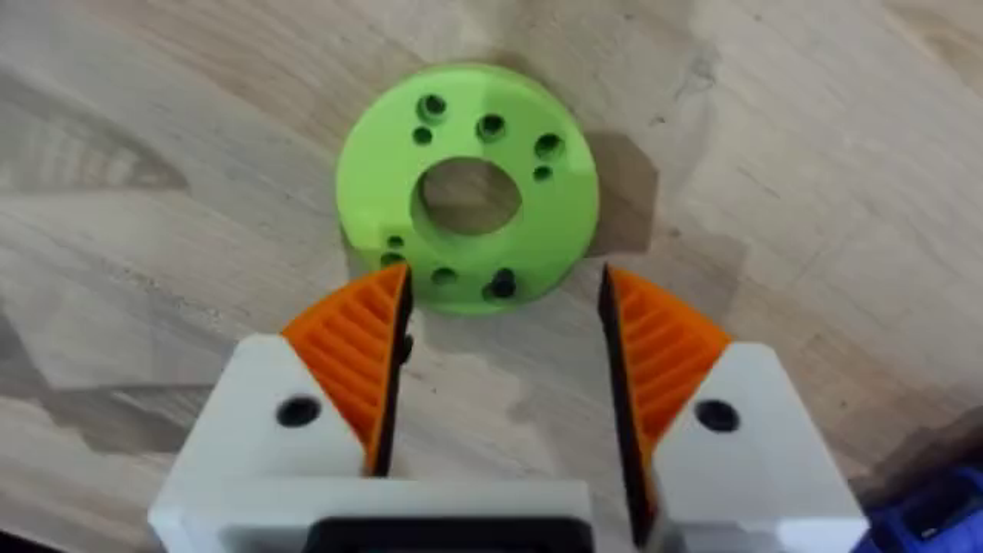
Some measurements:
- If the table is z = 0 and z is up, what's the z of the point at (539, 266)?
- 1.9cm
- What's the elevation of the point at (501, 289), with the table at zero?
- 2.1cm
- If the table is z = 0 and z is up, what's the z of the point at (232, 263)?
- 0.0cm
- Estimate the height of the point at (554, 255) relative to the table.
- 1.9cm
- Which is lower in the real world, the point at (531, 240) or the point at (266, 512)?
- the point at (531, 240)
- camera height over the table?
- 19.3cm
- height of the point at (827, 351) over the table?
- 0.0cm
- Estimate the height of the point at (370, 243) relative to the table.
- 1.9cm
